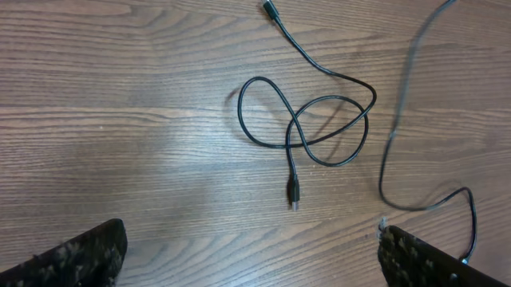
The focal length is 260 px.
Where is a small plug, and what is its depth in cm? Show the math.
Pixel: (293, 180)
Endpoints: (294, 175), (294, 210)
Size in pixels = 210 - 175 = 35 px
Real size: about 4.9 cm
Depth = focal length * real size / size in pixels = 260 * 4.9 / 35 = 36.4 cm
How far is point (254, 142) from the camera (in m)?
0.345
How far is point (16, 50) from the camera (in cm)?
27.1
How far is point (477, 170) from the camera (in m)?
0.469
